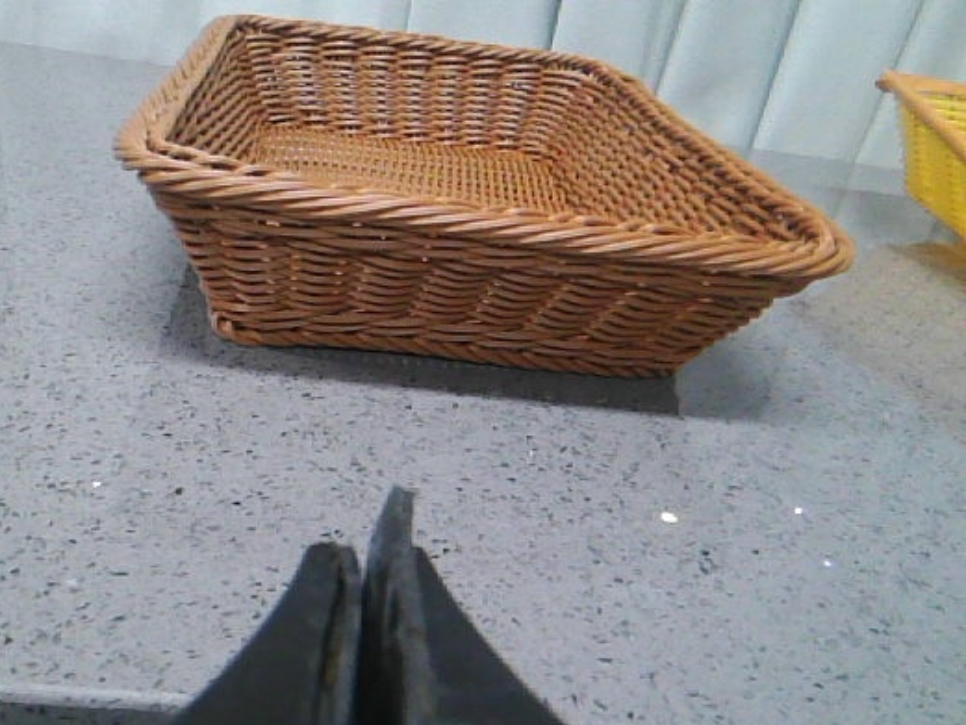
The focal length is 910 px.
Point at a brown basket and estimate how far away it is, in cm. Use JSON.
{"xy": [510, 245], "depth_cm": 27.3}
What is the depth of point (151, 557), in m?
0.22
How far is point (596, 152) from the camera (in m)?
0.50
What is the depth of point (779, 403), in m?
0.34
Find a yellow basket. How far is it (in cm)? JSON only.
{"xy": [926, 139], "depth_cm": 53.2}
